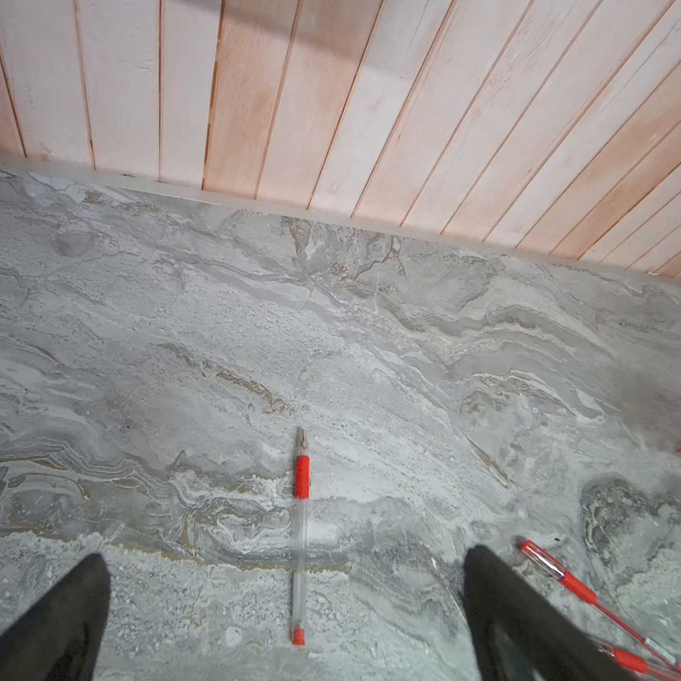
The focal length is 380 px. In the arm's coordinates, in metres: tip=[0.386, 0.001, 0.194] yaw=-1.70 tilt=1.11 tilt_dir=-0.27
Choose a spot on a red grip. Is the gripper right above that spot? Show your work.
Red grip: pixel (302, 459)
Where the gripper would land: (211, 609)
Offset right in the picture: about 0.060 m
Offset up in the picture: about 0.091 m
Picture right, in the arm's axes = (cos(yaw), sin(yaw)) = (cos(-1.70), sin(-1.70)) = (-0.129, -0.992)
Picture up, in the arm's axes = (-sin(yaw), cos(yaw)) = (0.992, -0.129)
Move = offset right * picture right + offset up * picture up = 0.060 * (-0.129, -0.992) + 0.091 * (0.992, -0.129) = (0.083, -0.071) m
Goal = tip + move = (0.386, 0.001) + (0.083, -0.071) = (0.469, -0.070) m
Length of the move = sqrt(0.083^2 + (-0.071)^2) = 0.109 m
Lined up (within 0.02 m)? 0.109 >= 0.02, so no
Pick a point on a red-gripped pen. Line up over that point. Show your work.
Red-gripped pen: pixel (529, 547)
Where the gripper would land: (211, 609)
Offset right in the picture: about 0.252 m
Offset up in the picture: about 0.042 m
Picture right, in the arm's axes = (cos(yaw), sin(yaw)) = (cos(-1.70), sin(-1.70)) = (-0.129, -0.992)
Picture up, in the arm's axes = (-sin(yaw), cos(yaw)) = (0.992, -0.129)
Move = offset right * picture right + offset up * picture up = 0.252 * (-0.129, -0.992) + 0.042 * (0.992, -0.129) = (0.009, -0.255) m
Goal = tip + move = (0.386, 0.001) + (0.009, -0.255) = (0.395, -0.254) m
Length of the move = sqrt(0.009^2 + (-0.255)^2) = 0.255 m
Lined up before the move (within 0.02 m)? 0.255 >= 0.02, so no
